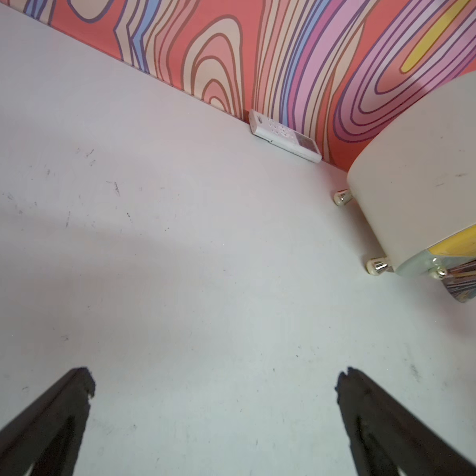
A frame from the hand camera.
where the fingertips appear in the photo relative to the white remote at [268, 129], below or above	below
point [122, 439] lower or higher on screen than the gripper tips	lower
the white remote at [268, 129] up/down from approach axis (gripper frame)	0.031 m up
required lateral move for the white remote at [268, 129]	right
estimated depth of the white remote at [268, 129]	0.450 m
